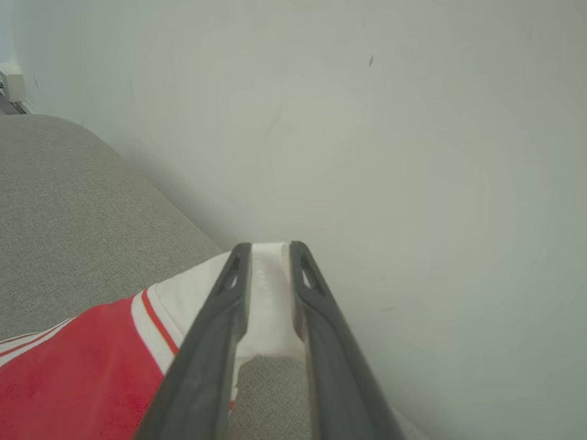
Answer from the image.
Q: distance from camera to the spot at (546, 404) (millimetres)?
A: Estimated at 286 mm.
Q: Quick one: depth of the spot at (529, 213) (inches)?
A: 10.5 in or so.
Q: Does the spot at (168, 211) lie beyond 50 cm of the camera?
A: no
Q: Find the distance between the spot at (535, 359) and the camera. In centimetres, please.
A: Roughly 28.8 cm from the viewpoint.
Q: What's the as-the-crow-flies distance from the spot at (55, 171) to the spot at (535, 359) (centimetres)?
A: They're about 59.2 cm apart.
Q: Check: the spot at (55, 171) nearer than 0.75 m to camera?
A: yes
